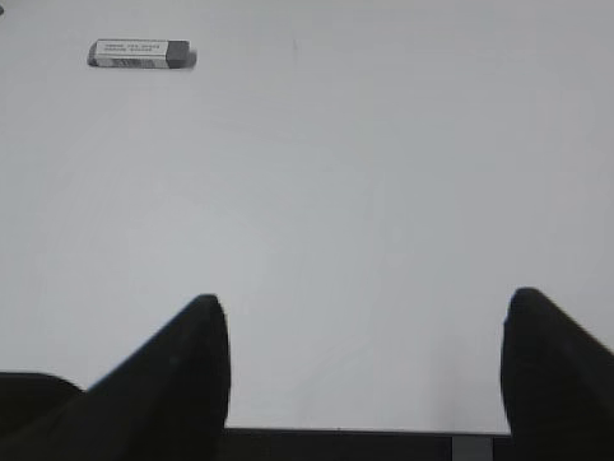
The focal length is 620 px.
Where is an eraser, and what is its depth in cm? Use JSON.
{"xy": [108, 54], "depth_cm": 38.9}
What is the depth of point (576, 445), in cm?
8.7
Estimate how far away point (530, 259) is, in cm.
33.9
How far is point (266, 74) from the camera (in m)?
0.393
